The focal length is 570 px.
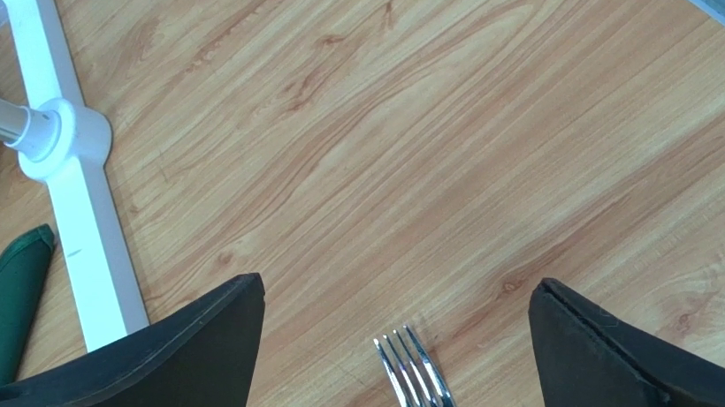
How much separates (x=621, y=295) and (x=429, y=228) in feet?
0.301

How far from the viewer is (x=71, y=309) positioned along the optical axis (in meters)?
0.360

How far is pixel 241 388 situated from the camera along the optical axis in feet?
0.438

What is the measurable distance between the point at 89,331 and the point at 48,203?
126 mm

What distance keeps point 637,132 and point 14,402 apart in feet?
0.809

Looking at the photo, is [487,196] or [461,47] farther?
[461,47]

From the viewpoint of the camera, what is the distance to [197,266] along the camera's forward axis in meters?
0.328

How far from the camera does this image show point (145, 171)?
37.1cm

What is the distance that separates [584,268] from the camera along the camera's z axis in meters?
0.237

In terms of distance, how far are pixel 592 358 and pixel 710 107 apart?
190mm

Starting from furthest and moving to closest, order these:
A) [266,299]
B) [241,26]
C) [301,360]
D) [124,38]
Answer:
[124,38]
[241,26]
[266,299]
[301,360]

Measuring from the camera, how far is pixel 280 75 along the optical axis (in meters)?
0.349

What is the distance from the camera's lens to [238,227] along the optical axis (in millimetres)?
325

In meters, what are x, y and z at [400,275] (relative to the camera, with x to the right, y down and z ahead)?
(0.018, 0.035, 0.273)

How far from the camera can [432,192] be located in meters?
0.280

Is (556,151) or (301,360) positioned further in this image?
(301,360)

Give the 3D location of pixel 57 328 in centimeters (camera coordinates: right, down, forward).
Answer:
(-18.9, 7.8, 36.0)

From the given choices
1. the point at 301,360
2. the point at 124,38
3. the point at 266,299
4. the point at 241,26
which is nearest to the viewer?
the point at 301,360

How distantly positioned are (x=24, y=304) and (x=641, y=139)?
1.231 feet

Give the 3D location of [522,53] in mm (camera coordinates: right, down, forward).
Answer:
(81, -75, 284)

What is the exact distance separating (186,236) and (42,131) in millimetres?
120

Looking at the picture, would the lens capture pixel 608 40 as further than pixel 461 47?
No

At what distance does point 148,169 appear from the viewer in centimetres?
37.1
